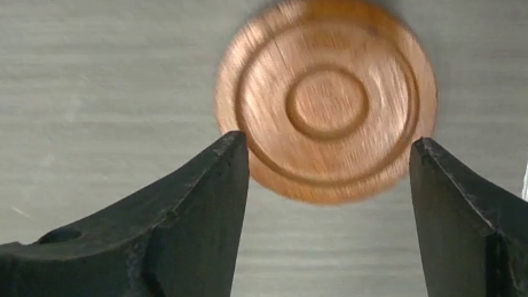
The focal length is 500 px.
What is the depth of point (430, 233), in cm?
11.5
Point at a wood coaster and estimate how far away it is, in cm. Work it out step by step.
Pixel: (324, 87)
Edges: (217, 99), (436, 99)
Size in pixels = 436 - 217 = 219 px
True size ≈ 11.0 cm
Depth = focal length · true size / size in pixels = 500 · 11.0 / 219 = 25.1 cm
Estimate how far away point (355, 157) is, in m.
0.256
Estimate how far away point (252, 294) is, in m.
0.296
